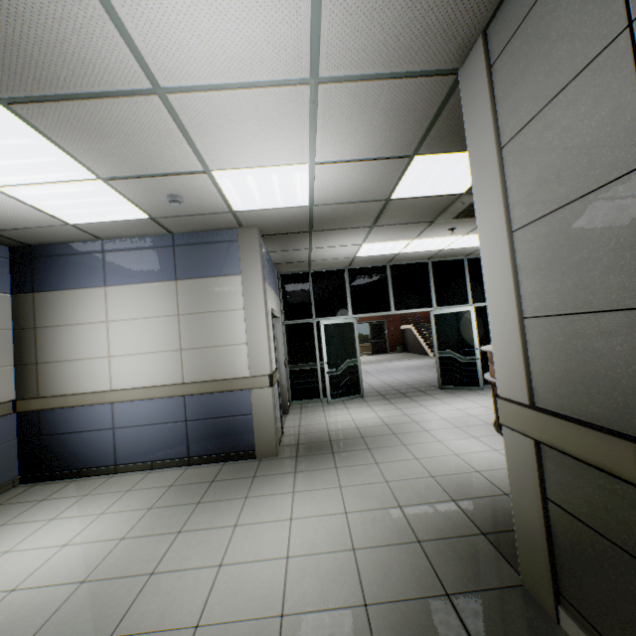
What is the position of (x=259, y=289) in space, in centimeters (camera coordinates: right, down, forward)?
(-84, -41, 457)

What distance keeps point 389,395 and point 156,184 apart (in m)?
6.62

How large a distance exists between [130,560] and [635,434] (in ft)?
10.9

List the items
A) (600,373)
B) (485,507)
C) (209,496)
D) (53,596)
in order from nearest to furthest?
(600,373) < (53,596) < (485,507) < (209,496)

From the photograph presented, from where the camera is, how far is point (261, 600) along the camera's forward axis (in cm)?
201

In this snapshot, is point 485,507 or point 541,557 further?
point 485,507

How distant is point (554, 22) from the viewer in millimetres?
1394

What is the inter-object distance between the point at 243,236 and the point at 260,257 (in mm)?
397

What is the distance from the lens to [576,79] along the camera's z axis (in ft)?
4.30

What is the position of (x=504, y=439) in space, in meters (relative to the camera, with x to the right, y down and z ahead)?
(1.17, 0.76, 2.00)

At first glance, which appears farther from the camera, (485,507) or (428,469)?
(428,469)

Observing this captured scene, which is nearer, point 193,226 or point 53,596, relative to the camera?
point 53,596

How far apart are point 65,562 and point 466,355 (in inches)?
298

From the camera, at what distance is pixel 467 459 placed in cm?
377

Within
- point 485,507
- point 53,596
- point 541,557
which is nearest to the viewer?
point 541,557

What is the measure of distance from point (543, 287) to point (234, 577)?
2691 millimetres

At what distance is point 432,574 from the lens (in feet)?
6.84

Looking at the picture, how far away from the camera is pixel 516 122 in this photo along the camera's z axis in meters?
1.68

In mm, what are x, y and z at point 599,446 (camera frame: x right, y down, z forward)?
(1154, 527, 1303)

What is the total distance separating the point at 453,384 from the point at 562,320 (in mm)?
6810

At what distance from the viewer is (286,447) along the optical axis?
4.78 meters

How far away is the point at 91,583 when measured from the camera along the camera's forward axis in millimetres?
2301

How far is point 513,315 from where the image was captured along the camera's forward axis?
1.80 metres
